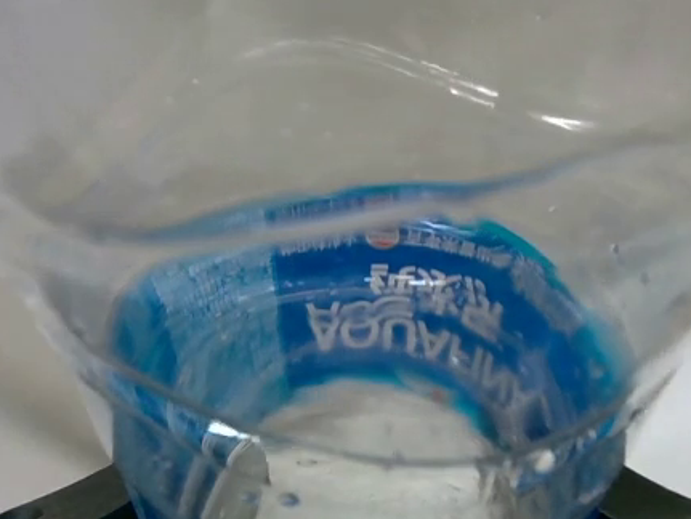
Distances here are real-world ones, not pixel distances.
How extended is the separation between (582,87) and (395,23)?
7.99 inches

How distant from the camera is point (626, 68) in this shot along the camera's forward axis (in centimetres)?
63.1

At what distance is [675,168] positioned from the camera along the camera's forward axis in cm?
68.6

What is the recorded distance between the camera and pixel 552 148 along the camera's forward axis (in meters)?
0.68

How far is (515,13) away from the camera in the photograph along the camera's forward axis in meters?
0.61

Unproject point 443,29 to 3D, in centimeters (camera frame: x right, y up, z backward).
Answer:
(9.4, 21.9, -61.9)

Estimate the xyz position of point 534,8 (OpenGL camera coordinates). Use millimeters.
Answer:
(178, 236, -602)

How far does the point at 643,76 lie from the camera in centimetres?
63.6

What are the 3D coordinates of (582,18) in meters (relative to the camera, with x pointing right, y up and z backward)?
(0.226, 0.230, -0.605)

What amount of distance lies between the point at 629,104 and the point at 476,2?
199 mm

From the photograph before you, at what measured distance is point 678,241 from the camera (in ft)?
2.24

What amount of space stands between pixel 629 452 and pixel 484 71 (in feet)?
1.31

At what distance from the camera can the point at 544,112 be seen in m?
0.67

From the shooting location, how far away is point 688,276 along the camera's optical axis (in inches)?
25.93

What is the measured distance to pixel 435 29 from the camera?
0.62m
